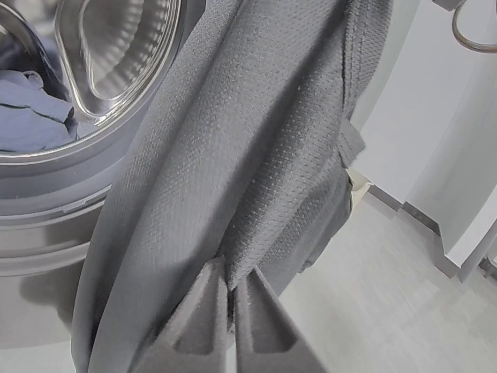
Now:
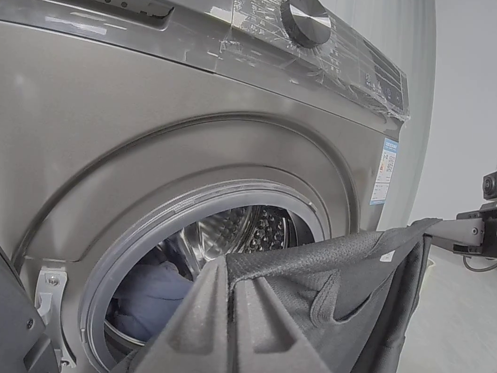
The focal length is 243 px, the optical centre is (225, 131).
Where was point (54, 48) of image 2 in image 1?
out of view
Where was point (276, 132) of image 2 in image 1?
out of view
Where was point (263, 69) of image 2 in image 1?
out of view
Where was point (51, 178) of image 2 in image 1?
out of view
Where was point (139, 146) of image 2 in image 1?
out of view
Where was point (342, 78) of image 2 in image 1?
out of view
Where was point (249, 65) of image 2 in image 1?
out of view
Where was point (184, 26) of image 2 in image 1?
out of view
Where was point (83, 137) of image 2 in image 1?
out of view
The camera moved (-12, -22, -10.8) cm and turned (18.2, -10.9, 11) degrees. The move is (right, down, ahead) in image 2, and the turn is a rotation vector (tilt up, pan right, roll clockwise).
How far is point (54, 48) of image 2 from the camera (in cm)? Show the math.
Match in image 1: out of view, so can't triangulate
Estimated depth ≈ 13.7 cm
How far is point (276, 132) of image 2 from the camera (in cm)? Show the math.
Match in image 1: out of view, so can't triangulate
Estimated depth ≈ 24.4 cm
